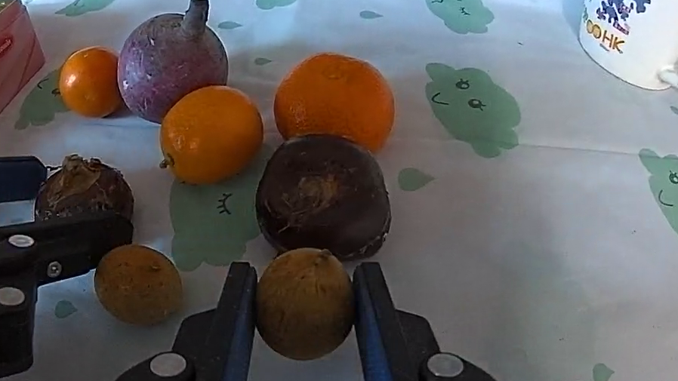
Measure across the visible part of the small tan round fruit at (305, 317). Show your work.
True span ≈ 2.8 cm
Opposite edges: (305, 247), (305, 360)
Span in the image = 360 − 247 = 113 px
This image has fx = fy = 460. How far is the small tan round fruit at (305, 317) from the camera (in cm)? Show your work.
Distance from the camera = focal length × true span ÷ span in the image = 460 × 2.8 ÷ 113 = 11.4 cm
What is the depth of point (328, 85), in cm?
17.1
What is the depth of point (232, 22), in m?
0.274
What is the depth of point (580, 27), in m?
0.251
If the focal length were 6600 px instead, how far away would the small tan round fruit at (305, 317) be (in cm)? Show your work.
Distance from the camera = focal length × true span ÷ span in the image = 6600 × 2.8 ÷ 113 = 163.5 cm
